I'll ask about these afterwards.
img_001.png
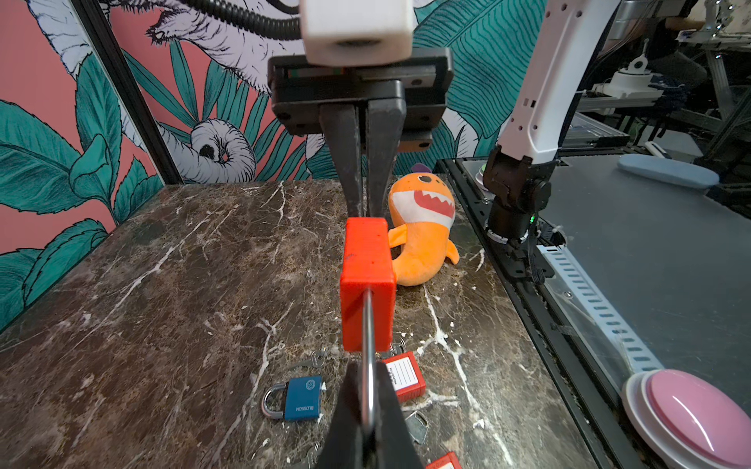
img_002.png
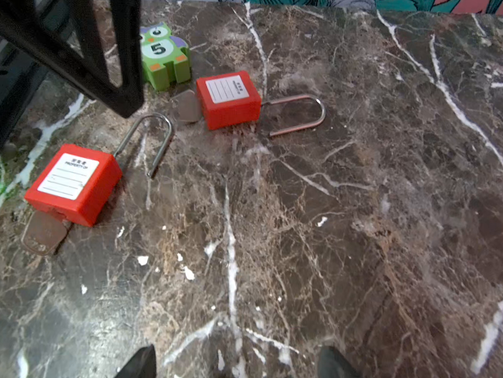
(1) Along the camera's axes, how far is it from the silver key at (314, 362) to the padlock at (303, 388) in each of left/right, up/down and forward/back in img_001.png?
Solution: left 0.00 metres / down 0.01 metres / back 0.03 metres
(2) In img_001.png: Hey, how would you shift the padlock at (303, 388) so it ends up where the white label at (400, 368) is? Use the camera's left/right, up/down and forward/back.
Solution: right 0.10 metres / up 0.02 metres / forward 0.01 metres
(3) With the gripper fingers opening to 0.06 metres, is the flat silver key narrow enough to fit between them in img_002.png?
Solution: yes
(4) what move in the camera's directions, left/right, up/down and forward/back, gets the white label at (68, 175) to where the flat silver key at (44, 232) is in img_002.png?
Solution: left 0.01 metres / down 0.04 metres / back 0.00 metres
